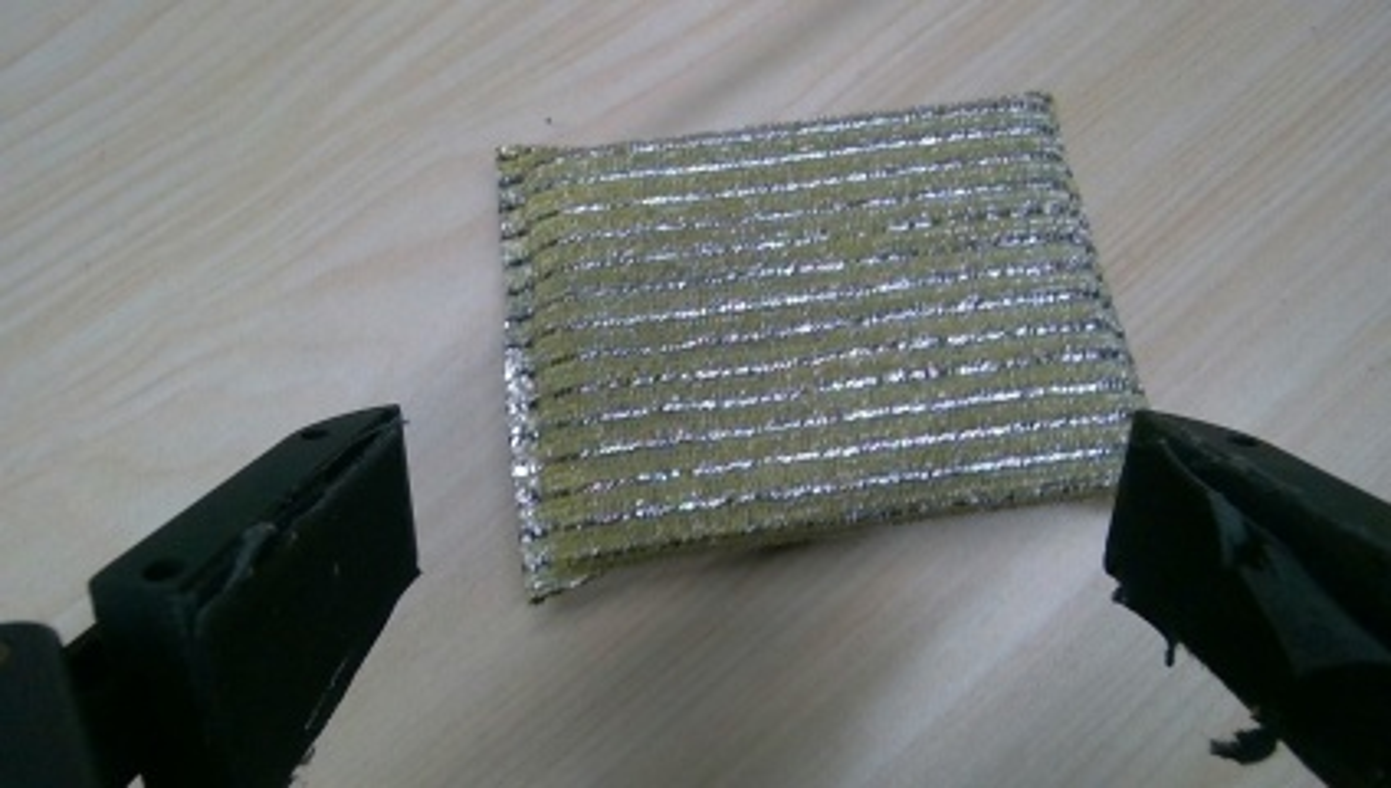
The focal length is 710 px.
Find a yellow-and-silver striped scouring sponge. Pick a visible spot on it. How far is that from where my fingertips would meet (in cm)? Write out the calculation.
Where the fingertips would meet: at (756, 441), depth ≈ 11.4 cm
Yellow-and-silver striped scouring sponge: at (818, 356), depth ≈ 14.4 cm
Forward = object depth − fingertip depth = 14.4 − 11.4 = 3.0 cm
Right of the fingertips ≈ 1.5 cm
Down from the fingertips ≈ -1.5 cm
Distance = √(forward² + right² + down²) = √(3.0² + 1.5² + (-1.5)²) = 3.7 cm
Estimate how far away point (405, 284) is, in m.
0.160
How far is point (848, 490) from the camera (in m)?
0.139
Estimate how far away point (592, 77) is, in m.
0.171
